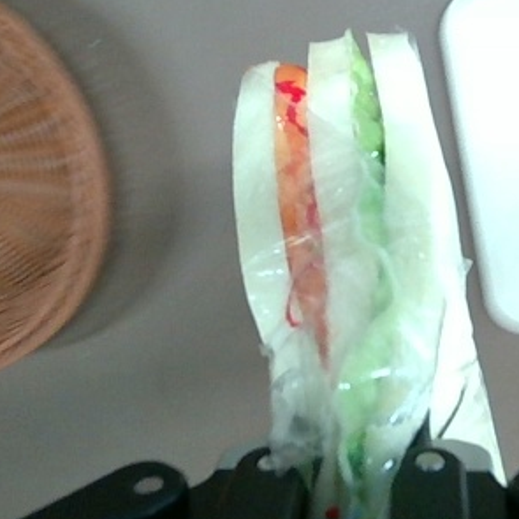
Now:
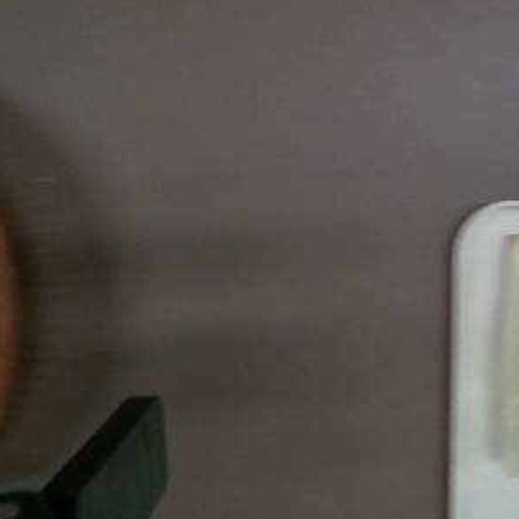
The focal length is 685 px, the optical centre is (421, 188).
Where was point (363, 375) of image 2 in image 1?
hidden
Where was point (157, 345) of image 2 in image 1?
[218, 162]
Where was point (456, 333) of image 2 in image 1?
[461, 107]
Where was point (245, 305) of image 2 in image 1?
hidden
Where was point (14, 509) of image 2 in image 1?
on the gripper
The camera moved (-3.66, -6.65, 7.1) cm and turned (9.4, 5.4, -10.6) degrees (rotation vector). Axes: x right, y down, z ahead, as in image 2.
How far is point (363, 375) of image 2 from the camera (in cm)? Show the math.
Match in image 1: hidden, so can't triangulate
Depth ≈ 42.9 cm
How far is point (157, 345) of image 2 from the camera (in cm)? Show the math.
Match in image 1: (218, 162)
Lens distortion: small
Corrected for the turn = (218, 162) rotated by (-9.4, -5.4, 10.6) degrees = (143, 231)
Shift in y = 231 − 345 = -114 px
Pixels from centre = 231 − 188 = 43 px
Depth = (focal length × move down − pixels from centre × move ahead) ÷ shift = (685 × (-6.65) − 43 × 7.1) ÷ (-114) = (-4555.25 − 305.3) ÷ (-114) = -4860.55 ÷ (-114) = 42.6 cm
